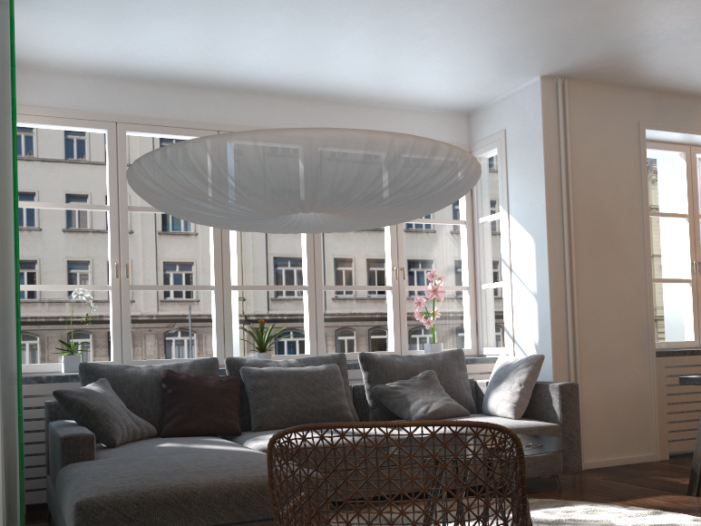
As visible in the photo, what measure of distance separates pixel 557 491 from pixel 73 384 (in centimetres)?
301

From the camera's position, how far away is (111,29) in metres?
4.77

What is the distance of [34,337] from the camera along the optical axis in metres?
57.9

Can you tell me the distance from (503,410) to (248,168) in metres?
2.83

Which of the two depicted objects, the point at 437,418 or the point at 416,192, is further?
the point at 437,418

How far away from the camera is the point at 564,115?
5.80m

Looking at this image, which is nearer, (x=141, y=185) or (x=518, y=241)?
(x=141, y=185)

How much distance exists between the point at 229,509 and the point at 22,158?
202 ft

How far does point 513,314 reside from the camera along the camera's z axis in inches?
235

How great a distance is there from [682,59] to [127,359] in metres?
4.24

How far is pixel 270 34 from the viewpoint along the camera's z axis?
4889 mm

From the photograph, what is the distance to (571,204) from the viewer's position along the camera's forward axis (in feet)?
18.7

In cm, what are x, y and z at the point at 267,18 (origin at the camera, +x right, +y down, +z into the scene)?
(-47, -138, 467)

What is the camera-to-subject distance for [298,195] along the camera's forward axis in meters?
2.97

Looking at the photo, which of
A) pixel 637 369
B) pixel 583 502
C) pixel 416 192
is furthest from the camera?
pixel 637 369

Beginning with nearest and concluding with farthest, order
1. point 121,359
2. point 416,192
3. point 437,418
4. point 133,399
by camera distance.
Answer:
1. point 416,192
2. point 133,399
3. point 437,418
4. point 121,359

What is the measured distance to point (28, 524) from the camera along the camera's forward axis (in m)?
4.37

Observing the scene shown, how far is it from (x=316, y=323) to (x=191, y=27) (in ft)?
7.28

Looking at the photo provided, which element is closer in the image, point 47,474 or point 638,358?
point 47,474

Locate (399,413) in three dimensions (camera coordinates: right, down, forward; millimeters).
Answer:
(311, 957, 5021)

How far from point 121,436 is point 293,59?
2.62 metres

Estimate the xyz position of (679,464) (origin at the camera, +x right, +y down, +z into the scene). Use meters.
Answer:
(2.35, 1.44, 5.58)

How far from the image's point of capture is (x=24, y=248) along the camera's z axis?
58.6 metres
